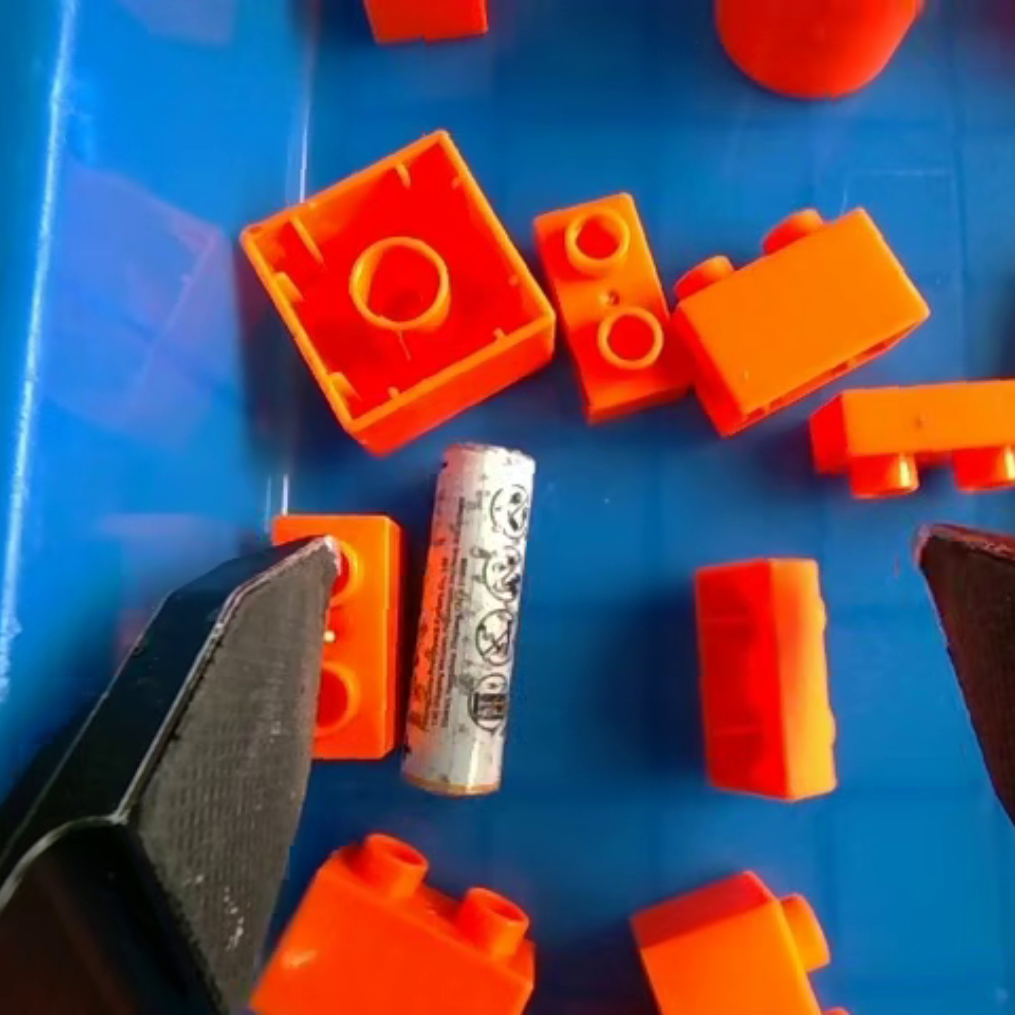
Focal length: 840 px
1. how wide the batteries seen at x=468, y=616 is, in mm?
about 13 millimeters
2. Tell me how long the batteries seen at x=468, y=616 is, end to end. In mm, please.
about 46 millimeters
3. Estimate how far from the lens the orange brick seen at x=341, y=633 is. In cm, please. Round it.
about 11 centimeters
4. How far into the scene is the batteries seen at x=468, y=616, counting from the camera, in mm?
about 113 millimeters
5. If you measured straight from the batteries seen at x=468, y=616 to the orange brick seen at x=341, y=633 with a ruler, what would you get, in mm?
about 17 millimeters
